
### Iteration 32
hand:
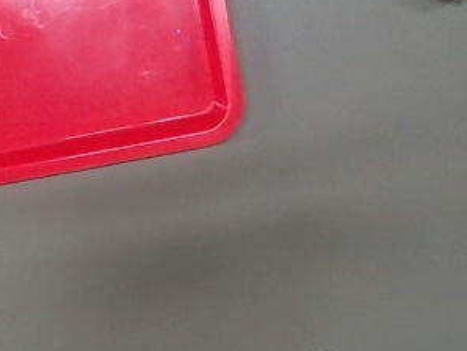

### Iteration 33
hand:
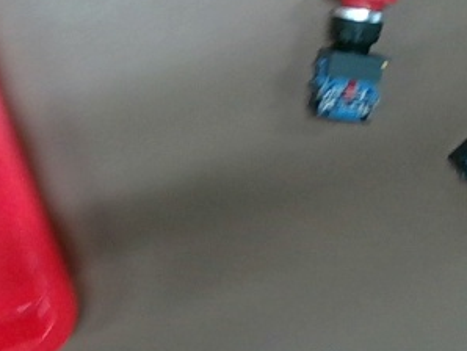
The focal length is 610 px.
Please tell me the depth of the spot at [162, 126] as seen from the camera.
378 millimetres
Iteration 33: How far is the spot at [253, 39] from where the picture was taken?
375 millimetres
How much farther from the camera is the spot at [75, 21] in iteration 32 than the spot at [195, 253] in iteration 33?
120 millimetres
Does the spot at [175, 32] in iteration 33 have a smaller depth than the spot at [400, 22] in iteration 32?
yes
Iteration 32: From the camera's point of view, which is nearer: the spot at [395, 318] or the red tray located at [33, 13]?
the red tray located at [33, 13]
